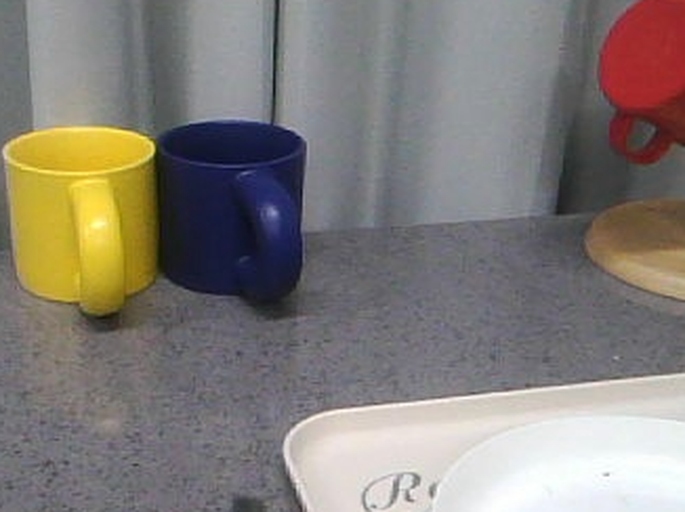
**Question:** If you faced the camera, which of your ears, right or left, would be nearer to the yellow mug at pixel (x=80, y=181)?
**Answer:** Right.

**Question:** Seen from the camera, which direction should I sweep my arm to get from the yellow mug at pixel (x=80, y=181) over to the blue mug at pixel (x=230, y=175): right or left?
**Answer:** Right.

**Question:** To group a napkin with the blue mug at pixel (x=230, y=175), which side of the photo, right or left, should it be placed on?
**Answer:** Left.

